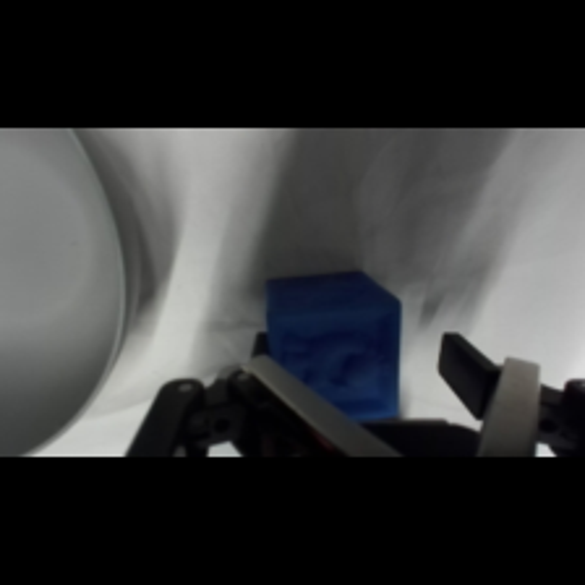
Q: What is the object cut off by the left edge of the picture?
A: It is a pale gray, round object that looks like a plate or shallow dish.
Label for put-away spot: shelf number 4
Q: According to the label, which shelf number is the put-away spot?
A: The put-away spot is shelf number 4.
Q: Pick the farther one: the blue cube at (332,340) or point (150,270). Answer in JSON.
A: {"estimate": "point (150,270)"}
Q: Please determine how far apart point (421,335) and the blue cube at (332,340) are. (in inches) Answer in JSON.
A: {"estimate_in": 3.2}
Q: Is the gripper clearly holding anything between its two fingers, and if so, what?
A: Not clearly holding anything
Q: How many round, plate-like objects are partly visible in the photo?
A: Just one
Q: Determine whether point (103,220) is positioned farther from the camera than point (421,335). Answer in JSON.
A: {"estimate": false}
